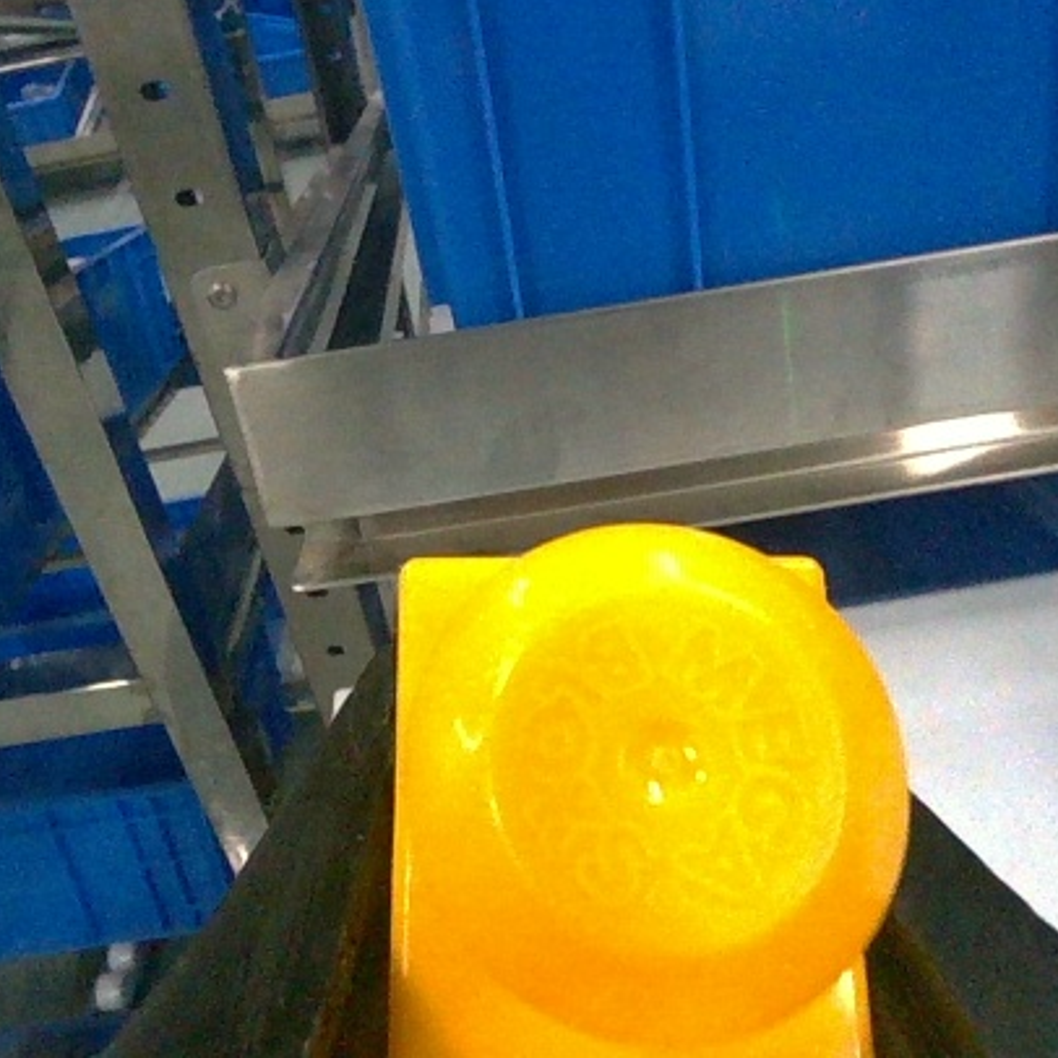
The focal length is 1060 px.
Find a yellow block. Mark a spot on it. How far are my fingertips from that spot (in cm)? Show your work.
Where the fingertips would meet: pixel (560, 693), depth: about 10.0 cm
Yellow block: pixel (650, 824), depth: about 6.3 cm
Ahead = object depth - fingertip depth = 6.3 - 10.0 = -3.7 cm
Right of the fingertips: about 0.2 cm
Down from the fingertips: about 0.0 cm
Total distance = sqrt(ahead^2 + right^2 + down^2) = sqrt((-3.7)^2 + 0.2^2 + 0.0^2) = 3.7 cm
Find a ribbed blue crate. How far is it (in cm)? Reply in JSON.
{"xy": [697, 48], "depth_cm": 34.2}
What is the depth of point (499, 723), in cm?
6.3
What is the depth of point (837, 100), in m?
0.352
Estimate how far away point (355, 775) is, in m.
0.076
